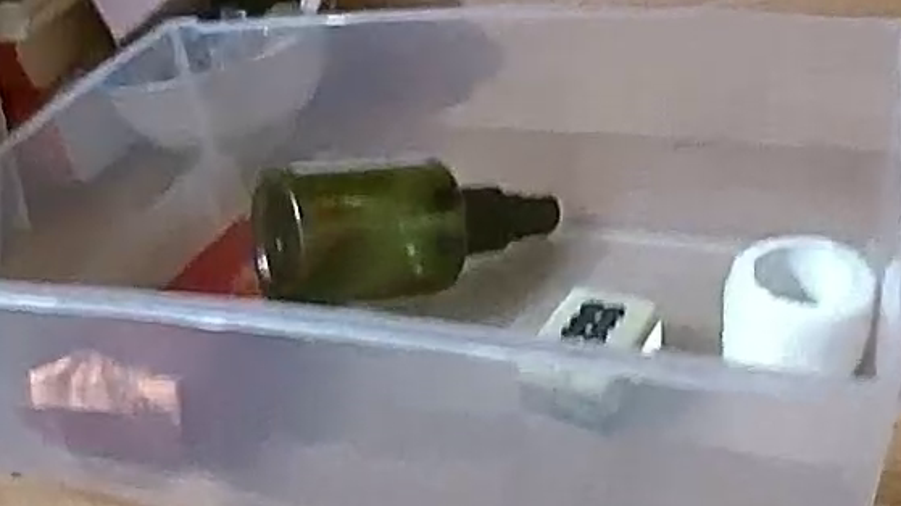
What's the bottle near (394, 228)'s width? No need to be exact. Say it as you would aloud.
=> four centimetres
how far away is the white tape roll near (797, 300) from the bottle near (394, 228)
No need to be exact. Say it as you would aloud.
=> eleven centimetres
